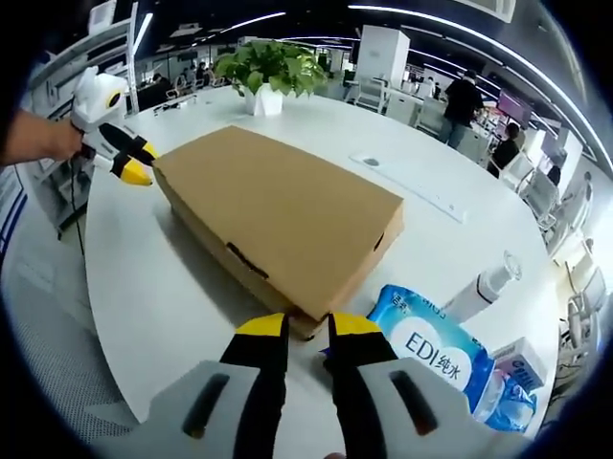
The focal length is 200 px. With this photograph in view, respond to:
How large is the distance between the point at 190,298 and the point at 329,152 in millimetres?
412

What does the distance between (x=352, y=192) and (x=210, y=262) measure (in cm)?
18.2

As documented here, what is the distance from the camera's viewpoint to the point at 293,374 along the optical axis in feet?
0.485

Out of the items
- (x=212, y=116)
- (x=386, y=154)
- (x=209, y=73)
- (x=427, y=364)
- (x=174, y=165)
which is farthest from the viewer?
(x=209, y=73)

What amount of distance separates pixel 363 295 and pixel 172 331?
21.5cm

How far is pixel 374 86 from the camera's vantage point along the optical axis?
96.75 inches

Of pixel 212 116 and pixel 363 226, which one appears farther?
pixel 212 116

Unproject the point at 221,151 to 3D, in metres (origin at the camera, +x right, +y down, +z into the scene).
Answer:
(-0.110, -0.096, 0.231)

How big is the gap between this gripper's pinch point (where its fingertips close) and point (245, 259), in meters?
0.062

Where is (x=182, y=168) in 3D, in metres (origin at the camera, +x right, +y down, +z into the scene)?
(-0.150, -0.069, 0.202)

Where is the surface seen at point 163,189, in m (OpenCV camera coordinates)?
(-0.193, -0.049, 0.217)

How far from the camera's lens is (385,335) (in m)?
0.147

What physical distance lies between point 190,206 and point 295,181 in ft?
0.336

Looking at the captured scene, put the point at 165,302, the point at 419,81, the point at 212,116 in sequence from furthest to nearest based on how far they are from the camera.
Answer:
the point at 419,81 → the point at 212,116 → the point at 165,302

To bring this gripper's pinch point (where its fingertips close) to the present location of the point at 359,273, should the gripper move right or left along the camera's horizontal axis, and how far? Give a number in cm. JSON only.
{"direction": "right", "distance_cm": 2.4}

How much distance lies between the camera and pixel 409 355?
0.130 m

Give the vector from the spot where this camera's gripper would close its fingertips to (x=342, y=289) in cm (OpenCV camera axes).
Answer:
(1.0, -1.7, -1.1)

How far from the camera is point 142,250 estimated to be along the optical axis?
0.217 m

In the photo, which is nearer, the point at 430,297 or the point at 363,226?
the point at 363,226

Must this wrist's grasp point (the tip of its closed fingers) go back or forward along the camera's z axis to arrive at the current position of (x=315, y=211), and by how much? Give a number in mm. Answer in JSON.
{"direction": "forward", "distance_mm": 34}

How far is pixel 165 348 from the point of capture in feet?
0.460

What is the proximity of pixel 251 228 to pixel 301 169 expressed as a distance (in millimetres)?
90

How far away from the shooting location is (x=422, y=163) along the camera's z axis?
19.35 inches

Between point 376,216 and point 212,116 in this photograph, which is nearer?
point 376,216

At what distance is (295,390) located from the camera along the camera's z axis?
0.447 feet

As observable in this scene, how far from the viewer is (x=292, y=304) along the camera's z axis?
0.112 metres

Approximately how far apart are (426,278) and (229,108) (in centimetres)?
92.3
